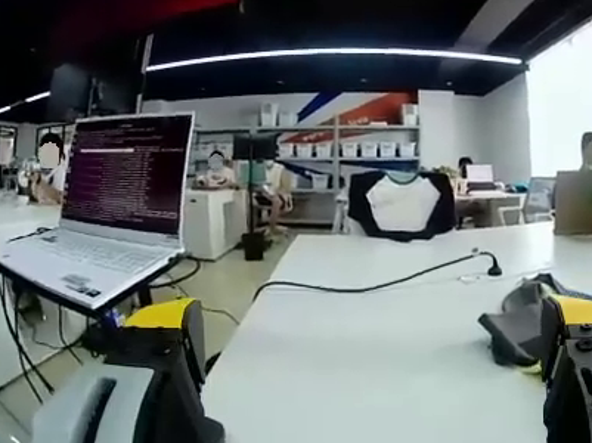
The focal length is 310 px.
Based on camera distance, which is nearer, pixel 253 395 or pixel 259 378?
pixel 253 395

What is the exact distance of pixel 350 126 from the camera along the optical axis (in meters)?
5.054

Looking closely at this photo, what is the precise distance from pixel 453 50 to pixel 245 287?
3.866 meters

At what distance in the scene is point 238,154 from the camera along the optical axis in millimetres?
4028

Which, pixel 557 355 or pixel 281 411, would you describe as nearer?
pixel 557 355

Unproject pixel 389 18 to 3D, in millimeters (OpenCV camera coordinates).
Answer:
(1028, -2456, 3045)

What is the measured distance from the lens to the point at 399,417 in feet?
0.877

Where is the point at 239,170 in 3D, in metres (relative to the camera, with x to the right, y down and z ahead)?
(-0.825, -0.702, 4.400)

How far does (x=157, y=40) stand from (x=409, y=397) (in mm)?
4939

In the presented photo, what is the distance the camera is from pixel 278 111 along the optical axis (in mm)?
5390

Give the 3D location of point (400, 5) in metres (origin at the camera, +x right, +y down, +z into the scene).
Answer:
(1.073, -2.428, 2.716)

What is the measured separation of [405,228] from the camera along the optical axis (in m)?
1.225

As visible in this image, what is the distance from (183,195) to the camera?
520 mm

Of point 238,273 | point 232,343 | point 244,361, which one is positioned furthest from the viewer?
point 238,273

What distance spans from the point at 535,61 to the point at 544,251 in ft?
13.309

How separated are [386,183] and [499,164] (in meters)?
4.375

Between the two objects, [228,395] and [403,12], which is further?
[403,12]

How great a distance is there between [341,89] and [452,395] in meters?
5.624

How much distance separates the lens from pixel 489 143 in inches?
183.70

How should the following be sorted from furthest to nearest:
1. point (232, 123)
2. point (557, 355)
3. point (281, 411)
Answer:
1. point (232, 123)
2. point (281, 411)
3. point (557, 355)

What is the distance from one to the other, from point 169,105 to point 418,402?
6700mm

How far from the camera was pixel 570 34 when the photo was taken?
1.963m

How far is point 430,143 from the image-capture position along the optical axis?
15.845ft
